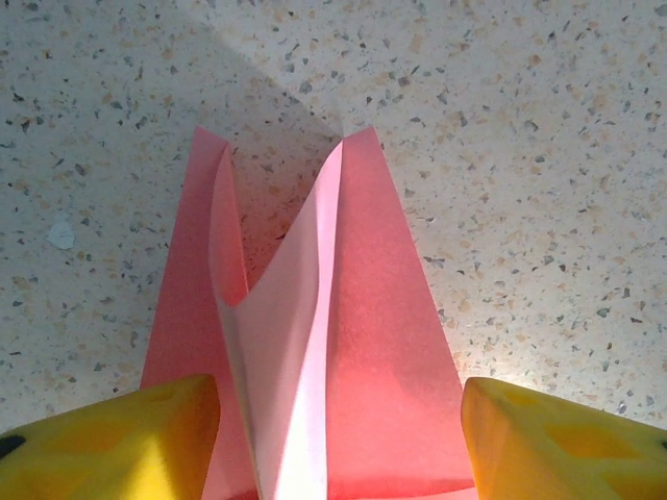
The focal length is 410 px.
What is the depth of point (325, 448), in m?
0.125
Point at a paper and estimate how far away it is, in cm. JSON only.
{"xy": [344, 411], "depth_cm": 12.6}
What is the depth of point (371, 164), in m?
0.123
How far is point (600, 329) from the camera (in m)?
0.134
